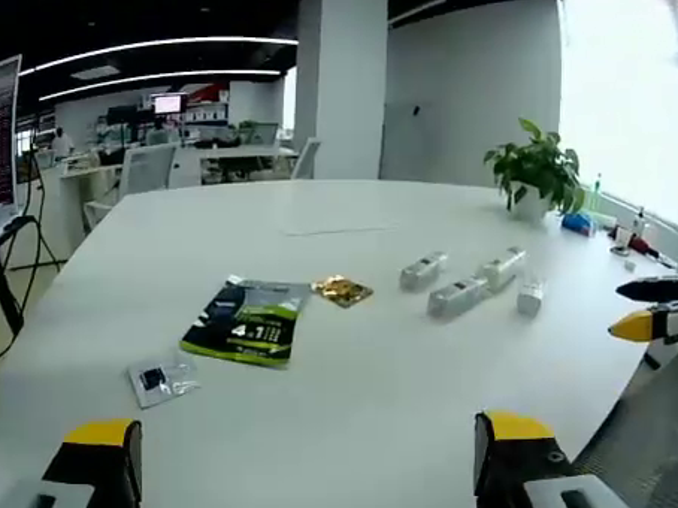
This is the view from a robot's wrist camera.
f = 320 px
the surface at (233, 487) camera distance	6 inches
3D distance between the surface at (233, 487) and the surface at (205, 41)	222 inches
Distance (the surface at (347, 265), the surface at (103, 434))	18 inches
farther of the surface at (182, 392) and the surface at (272, 171)	the surface at (272, 171)
depth reading for the surface at (347, 265)	20 inches
nearer to lens (the surface at (396, 118) / the surface at (103, 434))	the surface at (103, 434)
the surface at (205, 41) z-depth	155 inches
